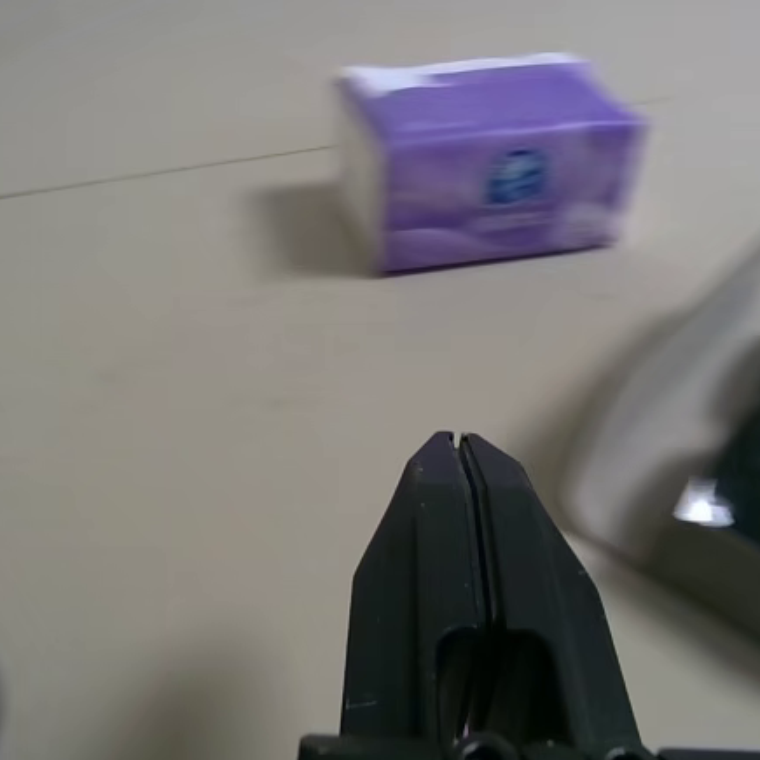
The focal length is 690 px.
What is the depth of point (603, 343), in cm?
27.5
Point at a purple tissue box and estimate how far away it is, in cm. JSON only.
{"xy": [490, 158], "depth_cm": 28.1}
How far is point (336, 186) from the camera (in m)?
0.389
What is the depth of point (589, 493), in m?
0.213
